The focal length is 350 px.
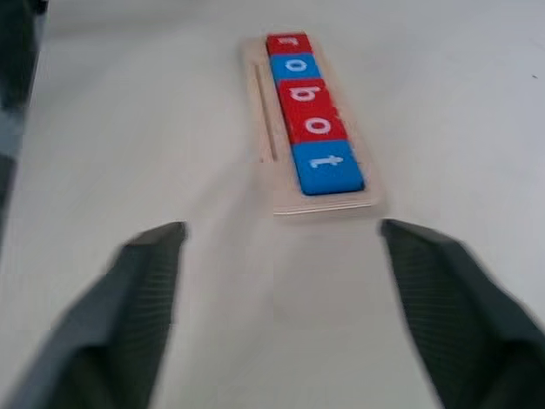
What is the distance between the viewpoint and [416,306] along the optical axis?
8.2 cm

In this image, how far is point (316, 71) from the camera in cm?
20.7

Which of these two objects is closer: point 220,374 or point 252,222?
point 220,374

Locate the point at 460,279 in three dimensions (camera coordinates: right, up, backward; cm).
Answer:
(3.7, -1.5, -6.7)

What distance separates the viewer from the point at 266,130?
18.5 cm

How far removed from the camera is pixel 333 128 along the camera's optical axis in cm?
17.8

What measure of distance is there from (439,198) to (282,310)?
93 mm

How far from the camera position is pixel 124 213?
6.29 inches

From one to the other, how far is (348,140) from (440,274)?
0.12 metres

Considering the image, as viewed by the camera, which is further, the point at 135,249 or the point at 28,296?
the point at 28,296

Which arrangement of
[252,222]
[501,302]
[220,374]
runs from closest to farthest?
[501,302] → [220,374] → [252,222]

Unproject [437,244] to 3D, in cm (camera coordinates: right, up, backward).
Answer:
(3.6, -0.9, -7.5)

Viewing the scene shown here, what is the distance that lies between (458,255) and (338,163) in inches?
3.78

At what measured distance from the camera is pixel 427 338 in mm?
77

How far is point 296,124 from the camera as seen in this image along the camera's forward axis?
179 mm

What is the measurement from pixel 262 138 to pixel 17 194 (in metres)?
0.12

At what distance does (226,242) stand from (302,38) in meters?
0.15

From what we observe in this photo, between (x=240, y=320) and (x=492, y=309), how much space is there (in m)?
0.09

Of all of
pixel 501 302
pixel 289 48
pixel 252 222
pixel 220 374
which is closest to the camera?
pixel 501 302

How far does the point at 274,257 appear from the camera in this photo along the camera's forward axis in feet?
0.49

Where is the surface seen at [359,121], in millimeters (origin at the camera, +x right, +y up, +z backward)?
(50, 47, -196)

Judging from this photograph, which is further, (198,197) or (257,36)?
(257,36)

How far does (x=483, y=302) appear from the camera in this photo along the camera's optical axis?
63 mm
